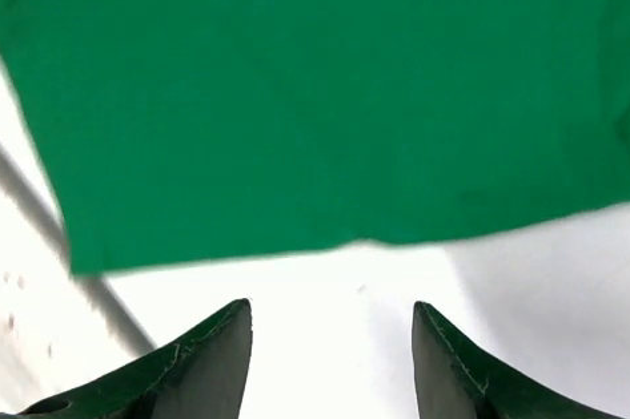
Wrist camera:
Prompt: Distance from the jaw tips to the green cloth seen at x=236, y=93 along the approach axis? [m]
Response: Counting only the direction the gripper points, the green cloth seen at x=236, y=93 is ahead of the jaw tips by 0.125 m.

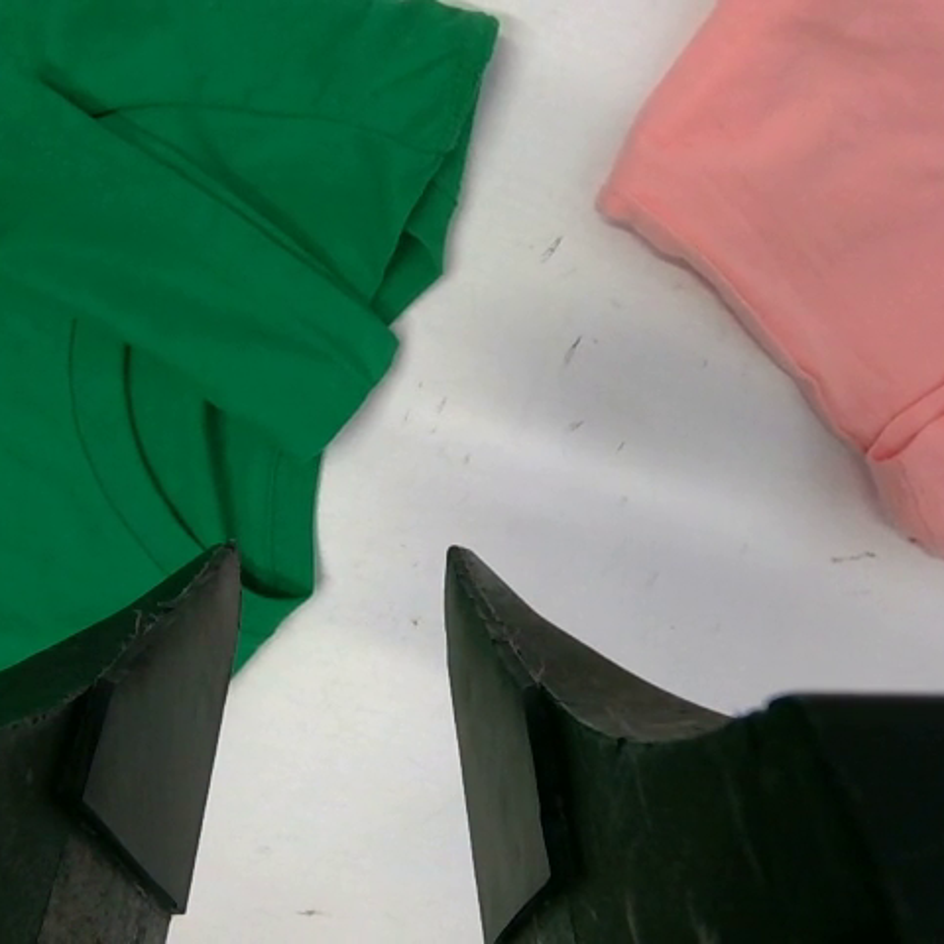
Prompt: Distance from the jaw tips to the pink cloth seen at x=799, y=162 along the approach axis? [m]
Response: Counting only the direction the gripper points, the pink cloth seen at x=799, y=162 is ahead of the jaw tips by 0.162 m.

